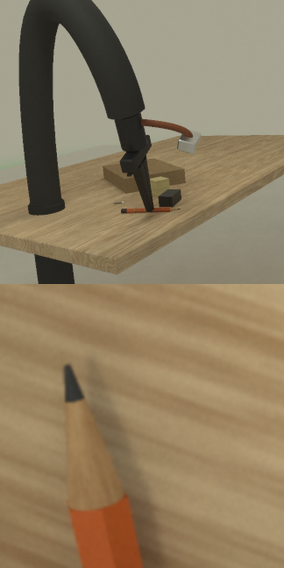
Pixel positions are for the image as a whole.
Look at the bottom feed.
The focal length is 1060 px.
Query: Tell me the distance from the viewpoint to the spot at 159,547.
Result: 0.179 metres
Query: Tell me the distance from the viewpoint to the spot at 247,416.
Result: 0.165 metres
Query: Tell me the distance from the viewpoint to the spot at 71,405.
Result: 0.167 metres
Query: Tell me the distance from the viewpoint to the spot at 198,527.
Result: 0.175 metres
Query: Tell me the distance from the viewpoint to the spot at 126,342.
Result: 0.168 metres
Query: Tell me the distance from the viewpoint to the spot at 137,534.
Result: 0.179 metres
